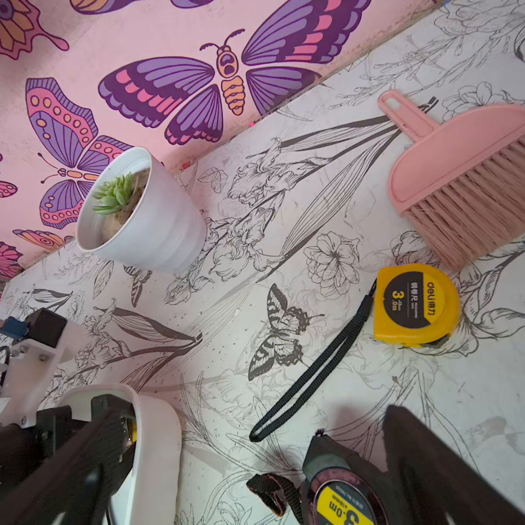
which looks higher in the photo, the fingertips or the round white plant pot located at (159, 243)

The round white plant pot located at (159, 243).

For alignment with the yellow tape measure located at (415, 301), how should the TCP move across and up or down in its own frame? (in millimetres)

right by 115 and down by 32

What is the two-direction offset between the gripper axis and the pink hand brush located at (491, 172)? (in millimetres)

right by 186 and up by 41

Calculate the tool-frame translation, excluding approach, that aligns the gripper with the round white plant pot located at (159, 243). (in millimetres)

left by 107 and down by 47

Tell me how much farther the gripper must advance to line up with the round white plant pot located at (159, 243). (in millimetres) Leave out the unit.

239

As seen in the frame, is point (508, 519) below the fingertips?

Yes.

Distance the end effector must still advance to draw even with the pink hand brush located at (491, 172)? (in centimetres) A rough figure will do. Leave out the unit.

17

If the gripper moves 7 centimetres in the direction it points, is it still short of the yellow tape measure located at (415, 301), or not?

Yes.

